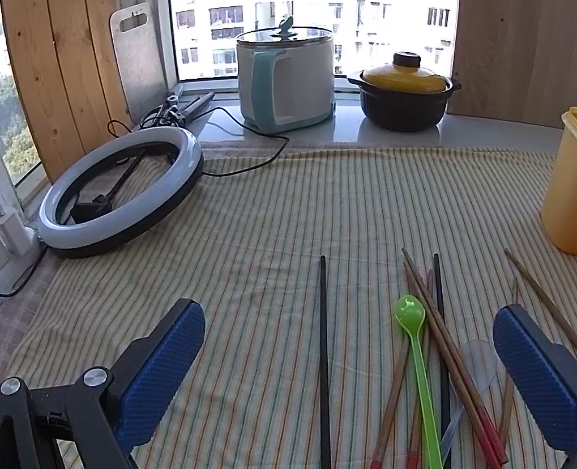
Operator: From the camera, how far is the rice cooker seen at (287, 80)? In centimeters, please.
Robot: 49.1 cm
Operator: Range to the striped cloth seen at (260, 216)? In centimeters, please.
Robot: 39.2 cm
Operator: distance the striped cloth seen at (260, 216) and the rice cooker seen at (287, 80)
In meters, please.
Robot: 0.234 m
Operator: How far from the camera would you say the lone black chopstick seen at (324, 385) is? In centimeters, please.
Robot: 24.0 cm
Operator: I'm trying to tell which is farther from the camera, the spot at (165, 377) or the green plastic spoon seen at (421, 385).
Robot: the green plastic spoon seen at (421, 385)
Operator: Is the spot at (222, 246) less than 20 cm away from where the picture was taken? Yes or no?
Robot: no
